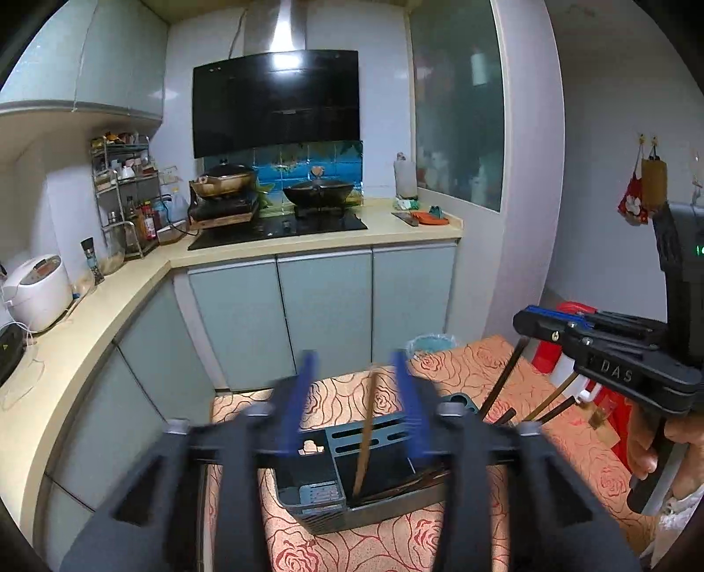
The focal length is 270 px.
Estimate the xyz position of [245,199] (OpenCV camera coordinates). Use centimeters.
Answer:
(-43.4, -38.2, 100.9)

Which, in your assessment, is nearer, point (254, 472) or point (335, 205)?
point (254, 472)

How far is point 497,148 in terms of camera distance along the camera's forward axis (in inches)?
28.49

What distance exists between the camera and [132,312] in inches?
23.33

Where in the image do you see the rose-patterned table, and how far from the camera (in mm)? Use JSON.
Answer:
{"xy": [462, 365], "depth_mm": 519}

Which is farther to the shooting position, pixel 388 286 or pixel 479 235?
pixel 388 286

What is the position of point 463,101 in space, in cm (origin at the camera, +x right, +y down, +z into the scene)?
(45.1, -76.9, 82.7)

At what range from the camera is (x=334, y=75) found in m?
1.01

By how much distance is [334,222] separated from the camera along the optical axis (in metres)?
1.15

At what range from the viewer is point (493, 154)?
0.76 m

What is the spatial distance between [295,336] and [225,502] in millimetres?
1130

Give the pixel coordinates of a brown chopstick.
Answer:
(365, 436)

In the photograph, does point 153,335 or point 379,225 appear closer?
point 153,335

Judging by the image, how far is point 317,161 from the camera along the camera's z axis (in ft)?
4.35

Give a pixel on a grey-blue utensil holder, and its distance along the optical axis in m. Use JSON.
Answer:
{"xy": [348, 480], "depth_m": 0.228}

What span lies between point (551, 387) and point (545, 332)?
43.8cm

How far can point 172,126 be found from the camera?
40.53 inches

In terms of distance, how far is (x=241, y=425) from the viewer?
0.07 meters

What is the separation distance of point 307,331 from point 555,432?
982 mm

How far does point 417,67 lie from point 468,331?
1.41 meters
